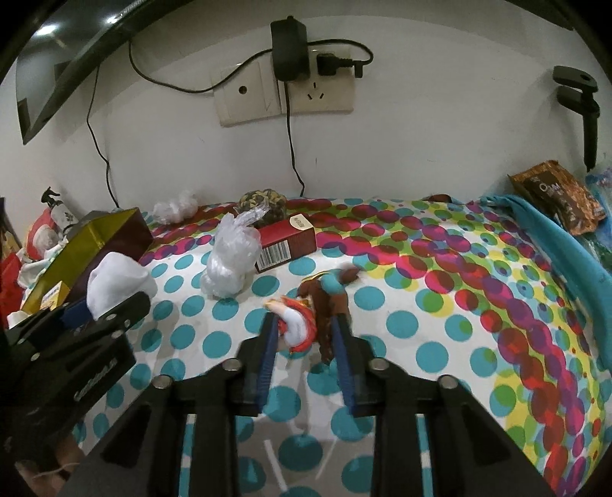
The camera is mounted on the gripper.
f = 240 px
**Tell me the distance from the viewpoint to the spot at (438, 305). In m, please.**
About 0.165 m.

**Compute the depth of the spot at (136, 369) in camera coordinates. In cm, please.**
About 14.5 cm.

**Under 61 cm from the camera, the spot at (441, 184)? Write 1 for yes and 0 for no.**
1

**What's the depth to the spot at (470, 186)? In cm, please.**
About 26.5 cm.

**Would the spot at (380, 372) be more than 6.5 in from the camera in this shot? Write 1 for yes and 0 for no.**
0

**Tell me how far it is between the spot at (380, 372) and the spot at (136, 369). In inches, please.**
About 7.5 in.

